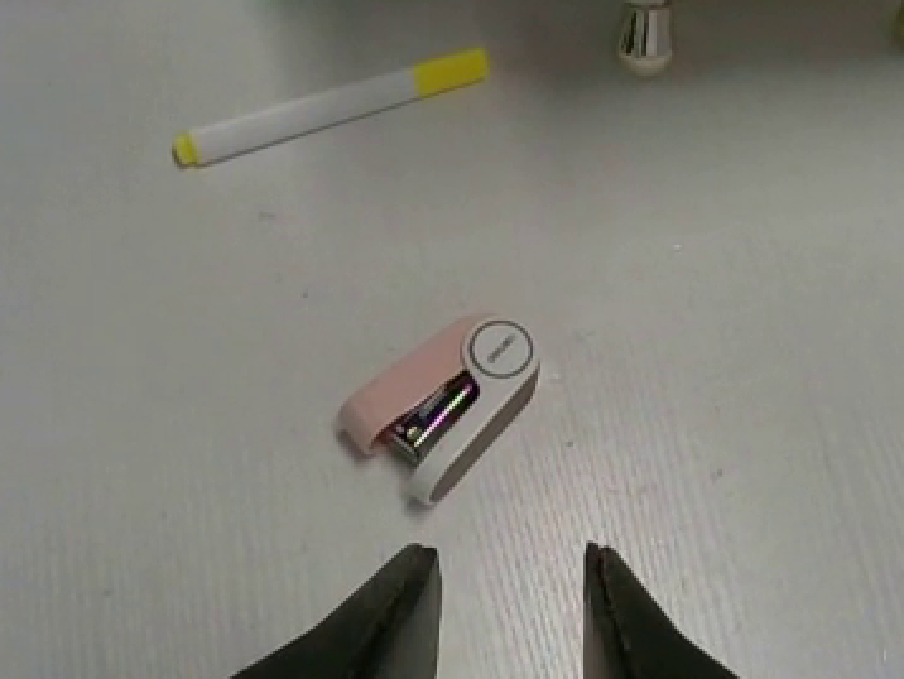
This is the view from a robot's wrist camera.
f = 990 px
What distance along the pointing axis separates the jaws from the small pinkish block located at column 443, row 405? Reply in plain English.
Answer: Counting only the direction the gripper points, the small pinkish block located at column 443, row 405 is ahead of the jaw tips by 5 inches.
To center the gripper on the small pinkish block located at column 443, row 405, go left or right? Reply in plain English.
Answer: In this image, the small pinkish block located at column 443, row 405 sits on the gripper's left.
